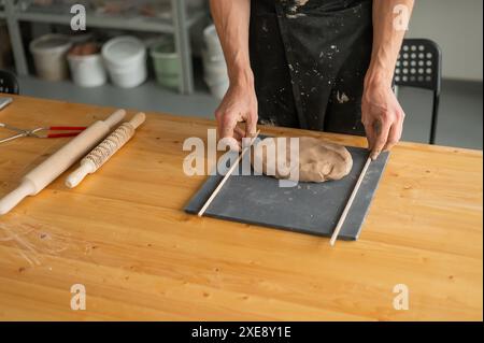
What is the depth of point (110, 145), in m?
1.390
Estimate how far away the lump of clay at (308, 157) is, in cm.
127.8
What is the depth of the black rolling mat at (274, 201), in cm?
120.1
